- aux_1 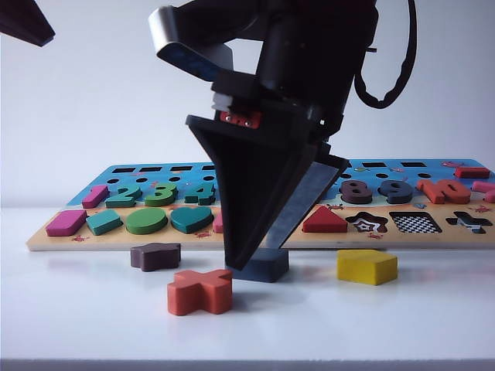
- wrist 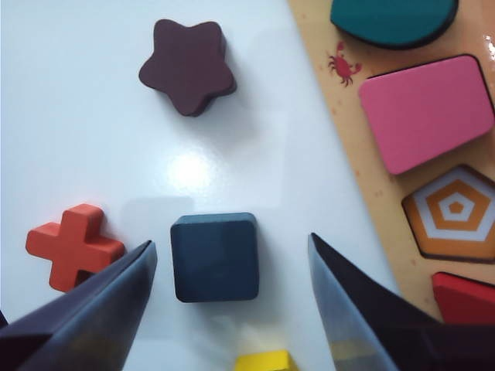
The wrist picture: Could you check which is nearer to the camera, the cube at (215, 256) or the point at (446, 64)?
The point at (446, 64).
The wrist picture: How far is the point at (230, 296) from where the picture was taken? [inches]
Approx. 5.4 inches.
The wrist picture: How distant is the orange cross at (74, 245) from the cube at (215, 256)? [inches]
Approx. 2.1 inches.
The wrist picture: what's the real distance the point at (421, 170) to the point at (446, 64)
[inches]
Approx. 1.4 inches.
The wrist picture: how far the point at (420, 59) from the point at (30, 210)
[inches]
Approx. 6.4 inches.
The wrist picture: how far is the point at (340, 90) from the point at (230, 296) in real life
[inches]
Approx. 3.4 inches.
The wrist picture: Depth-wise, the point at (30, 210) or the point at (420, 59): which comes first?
The point at (420, 59).
